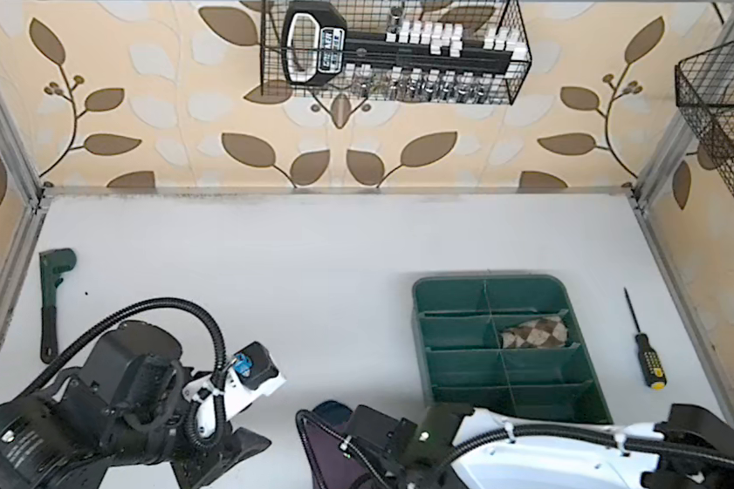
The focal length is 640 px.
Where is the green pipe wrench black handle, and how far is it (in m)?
(52, 261), 1.101 m
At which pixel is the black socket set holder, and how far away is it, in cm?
(409, 61), 84.6 cm
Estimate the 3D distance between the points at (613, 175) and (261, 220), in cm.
68.3
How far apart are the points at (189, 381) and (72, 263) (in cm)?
59.4
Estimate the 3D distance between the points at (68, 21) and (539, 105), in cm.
78.8
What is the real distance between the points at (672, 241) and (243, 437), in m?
0.99
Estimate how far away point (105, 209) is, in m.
1.23
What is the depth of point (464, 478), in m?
0.59
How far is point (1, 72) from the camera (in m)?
1.07
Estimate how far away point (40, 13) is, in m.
0.99
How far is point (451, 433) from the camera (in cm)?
61.0
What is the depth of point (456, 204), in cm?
121.8
